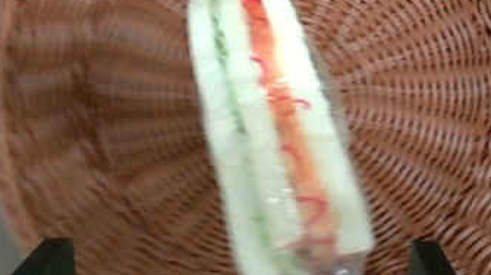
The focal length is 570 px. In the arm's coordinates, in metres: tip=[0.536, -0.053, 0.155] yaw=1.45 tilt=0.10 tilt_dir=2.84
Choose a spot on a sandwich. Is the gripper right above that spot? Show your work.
Sandwich: at (271, 133)
Going straight down, the gripper lands at: (251, 206)
Gap right in the picture ≈ 0.007 m
Gap up in the picture ≈ 0.024 m
Picture right, in the arm's axes = (cos(yaw), sin(yaw)) = (cos(1.45), sin(1.45)) = (0.121, 0.993)
Picture up, in the arm's axes = (-sin(yaw), cos(yaw)) = (-0.993, 0.121)
Move = gap right * picture right + gap up * picture up = 0.007 * (0.121, 0.993) + 0.024 * (-0.993, 0.121) = (-0.023, 0.010) m
Target = tip + move = (0.536, -0.053) + (-0.023, 0.010) = (0.513, -0.043) m
Distance to move = sqrt((-0.023)^2 + 0.010^2) = 0.025 m
Lined up (within 0.02 m)? 0.025 >= 0.02, so no
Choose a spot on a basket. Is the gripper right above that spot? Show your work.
Basket: at (475, 2)
Going straight down, the gripper lands at: (251, 206)
Gap right in the picture ≈ 0.116 m
Gap up in the picture ≈ 0.075 m
Picture right, in the arm's axes = (cos(yaw), sin(yaw)) = (cos(1.45), sin(1.45)) = (0.121, 0.993)
Picture up, in the arm's axes = (-sin(yaw), cos(yaw)) = (-0.993, 0.121)
Move = gap right * picture right + gap up * picture up = 0.116 * (0.121, 0.993) + 0.075 * (-0.993, 0.121) = (-0.060, 0.124) m
Target = tip + move = (0.536, -0.053) + (-0.060, 0.124) = (0.476, 0.071) m
Distance to move = sqrt((-0.060)^2 + 0.124^2) = 0.138 m
Lined up (within 0.02 m)? 0.138 >= 0.02, so no
